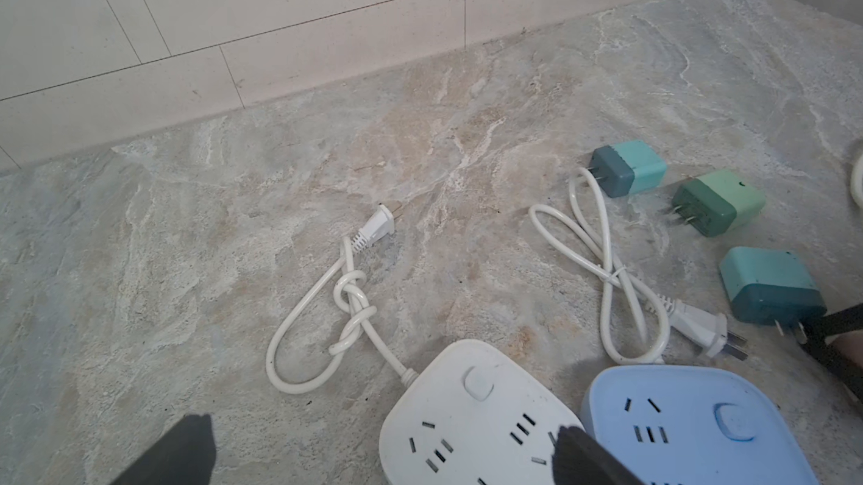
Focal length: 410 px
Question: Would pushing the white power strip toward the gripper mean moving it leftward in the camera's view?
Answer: yes

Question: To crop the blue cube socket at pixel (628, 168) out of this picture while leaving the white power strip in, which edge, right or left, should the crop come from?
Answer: right

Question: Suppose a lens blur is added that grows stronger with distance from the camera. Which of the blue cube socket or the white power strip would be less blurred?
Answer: the white power strip

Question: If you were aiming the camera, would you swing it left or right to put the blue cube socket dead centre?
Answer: right

